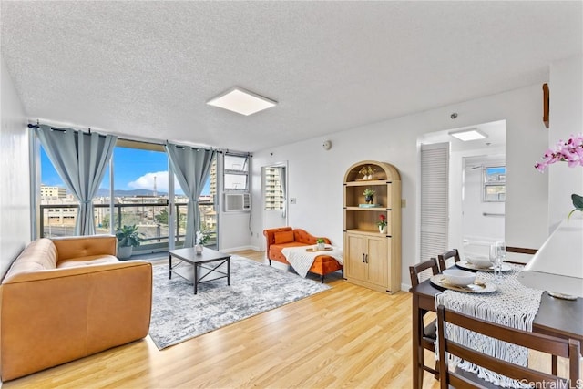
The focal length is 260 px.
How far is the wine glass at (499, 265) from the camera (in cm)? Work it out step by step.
Endpoints: (499, 242), (498, 284)
Real size ≈ 27.4 cm
Apparent size = sqrt((499 - 498)^2 + (284 - 242)^2) = 42 px
Depth = focal length * real size / apparent size = 260 * 27.4 / 42 = 169.6 cm
